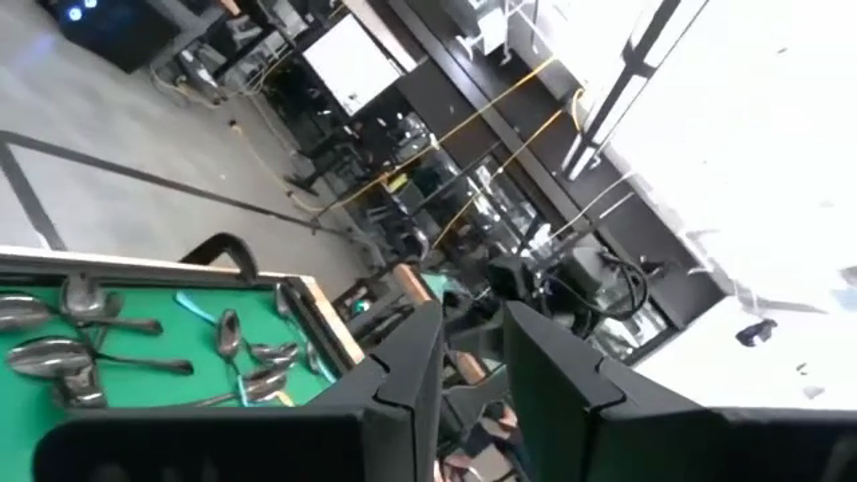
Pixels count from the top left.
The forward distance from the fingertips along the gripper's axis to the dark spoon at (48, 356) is 18.8 centimetres.
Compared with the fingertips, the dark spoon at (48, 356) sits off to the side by 31.1 centimetres left.
